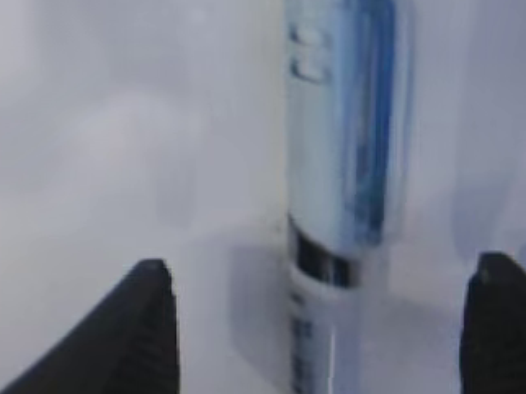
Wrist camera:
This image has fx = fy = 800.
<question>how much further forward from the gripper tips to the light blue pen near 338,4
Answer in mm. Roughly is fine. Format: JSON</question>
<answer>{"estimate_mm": 6}</answer>
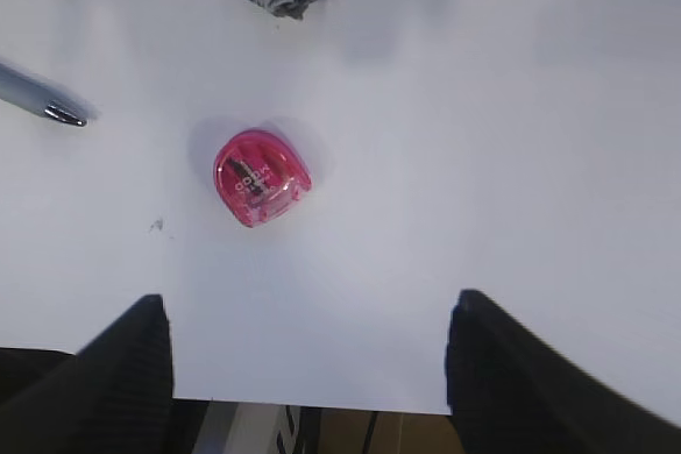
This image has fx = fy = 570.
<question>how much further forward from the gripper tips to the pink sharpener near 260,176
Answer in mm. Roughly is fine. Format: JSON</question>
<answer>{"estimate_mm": 131}</answer>
